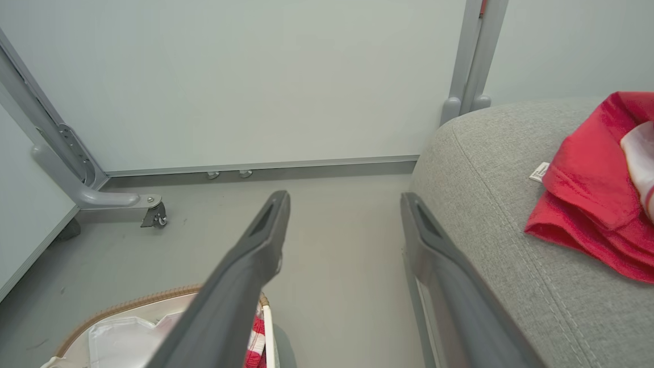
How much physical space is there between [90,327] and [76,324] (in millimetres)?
235

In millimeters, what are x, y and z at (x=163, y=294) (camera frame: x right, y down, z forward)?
(-240, 163, 417)

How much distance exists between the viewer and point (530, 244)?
0.222m

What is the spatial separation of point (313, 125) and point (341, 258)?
0.321 metres

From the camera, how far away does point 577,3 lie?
0.487 meters

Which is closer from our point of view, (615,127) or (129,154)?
(615,127)

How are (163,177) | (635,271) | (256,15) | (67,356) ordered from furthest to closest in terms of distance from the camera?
1. (163,177)
2. (256,15)
3. (67,356)
4. (635,271)

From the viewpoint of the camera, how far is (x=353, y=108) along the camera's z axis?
0.652 meters

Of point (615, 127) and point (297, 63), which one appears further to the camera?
point (297, 63)

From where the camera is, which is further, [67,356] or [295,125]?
[295,125]

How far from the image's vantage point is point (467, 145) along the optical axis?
13.10 inches

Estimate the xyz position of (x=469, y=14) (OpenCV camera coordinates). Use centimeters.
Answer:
(27.8, -33.0, 51.9)

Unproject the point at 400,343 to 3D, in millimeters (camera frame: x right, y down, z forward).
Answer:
(126, 270, 474)

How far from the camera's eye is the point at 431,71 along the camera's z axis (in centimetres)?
59.1

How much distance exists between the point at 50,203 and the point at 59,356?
41.8cm

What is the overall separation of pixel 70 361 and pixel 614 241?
24.26 inches

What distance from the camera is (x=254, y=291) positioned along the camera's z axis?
0.258 feet

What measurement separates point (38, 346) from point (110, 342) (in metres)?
0.279

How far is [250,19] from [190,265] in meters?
0.536

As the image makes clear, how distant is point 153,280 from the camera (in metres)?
0.610

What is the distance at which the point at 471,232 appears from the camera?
10.76 inches

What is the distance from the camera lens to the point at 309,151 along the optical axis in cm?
73.9

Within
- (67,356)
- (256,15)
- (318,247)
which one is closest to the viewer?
(67,356)
